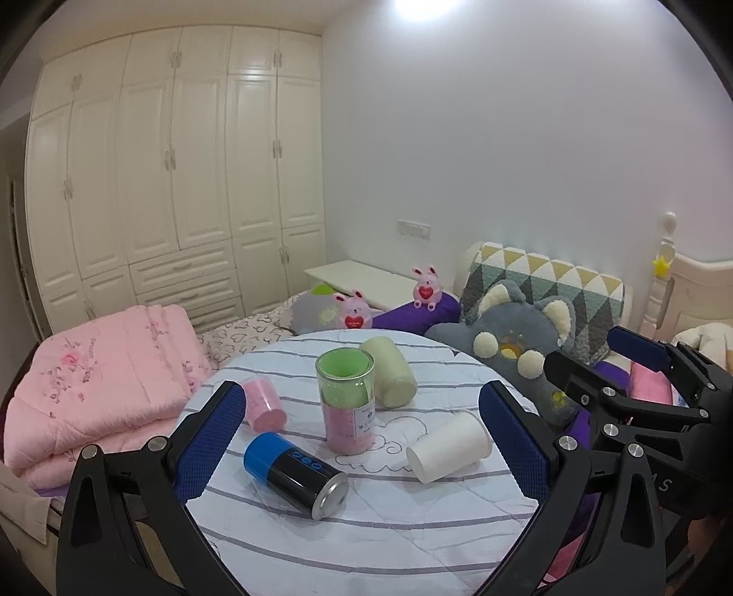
Can you measure point x=462, y=510 to point x=155, y=201 (centimetres)?
205.8 cm
Okay, point x=425, y=255 versus point x=477, y=275: which one's closer to the camera?
point x=477, y=275
Depth to point x=373, y=420, please. Give it in centimetres.
33.0 cm
Is it the case that point x=462, y=510 is closer to the camera than point x=155, y=201? Yes or no?
yes
